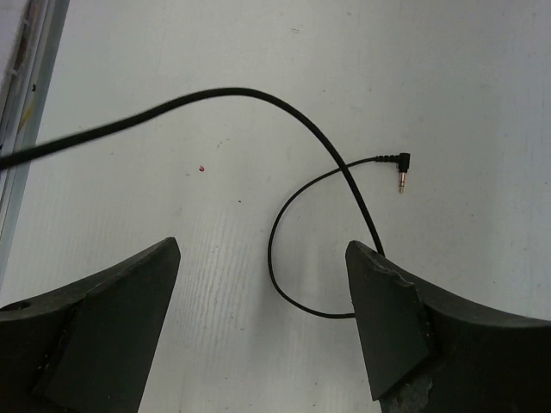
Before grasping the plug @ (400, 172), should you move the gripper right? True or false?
true
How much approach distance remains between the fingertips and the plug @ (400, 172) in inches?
3.7 in
